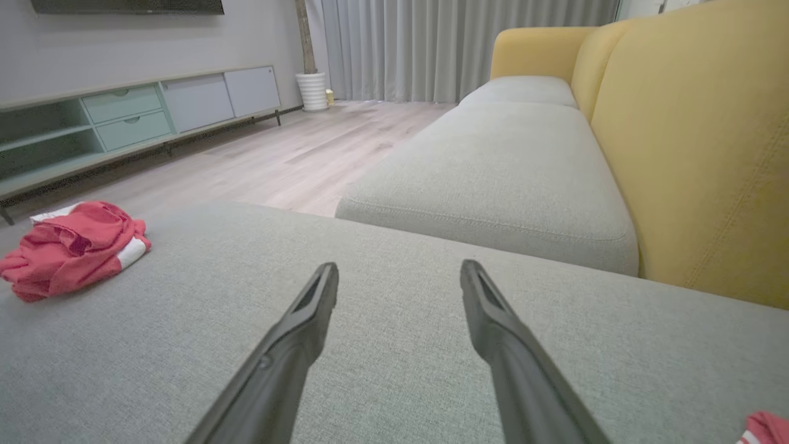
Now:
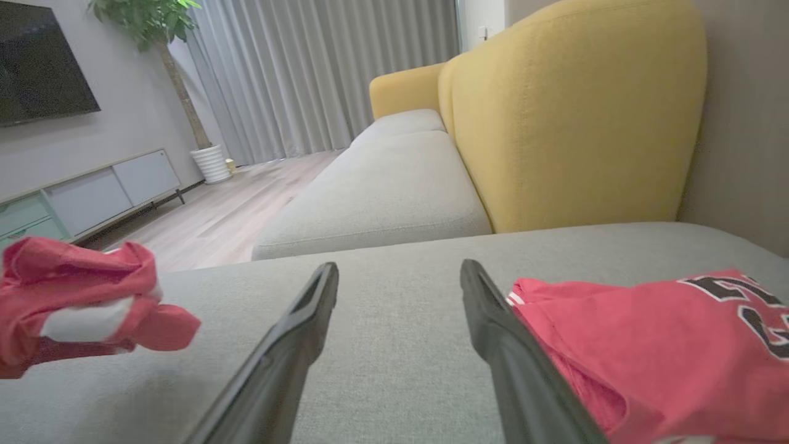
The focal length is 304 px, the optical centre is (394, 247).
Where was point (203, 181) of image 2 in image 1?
[301, 107]
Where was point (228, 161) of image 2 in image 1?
[328, 92]
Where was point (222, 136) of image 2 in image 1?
[328, 64]
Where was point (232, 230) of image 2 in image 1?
[318, 164]
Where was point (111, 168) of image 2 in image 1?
[222, 74]
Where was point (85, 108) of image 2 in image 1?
[212, 9]
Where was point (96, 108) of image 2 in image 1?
[221, 11]
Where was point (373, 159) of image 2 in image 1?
[492, 126]
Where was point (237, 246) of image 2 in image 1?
[318, 183]
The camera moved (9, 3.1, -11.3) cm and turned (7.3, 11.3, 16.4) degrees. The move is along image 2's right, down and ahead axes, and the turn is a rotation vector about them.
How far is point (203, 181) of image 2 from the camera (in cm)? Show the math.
Match in image 1: (301, 107)
Lens distortion: small
Without the rotation = (301, 107) rotated by (-7.3, -11.3, -16.4) degrees = (204, 182)
Disparity in x = 204 - 203 = 1 px, too small to triangulate
Estimated depth ~ 342.7 cm
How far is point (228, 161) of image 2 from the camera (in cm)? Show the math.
Match in image 1: (328, 92)
Lens distortion: small
Without the rotation = (328, 92) rotated by (-7.3, -11.3, -16.4) degrees = (230, 161)
Disparity in x = 230 - 228 = 2 px, too small to triangulate
Estimated depth ~ 350.7 cm
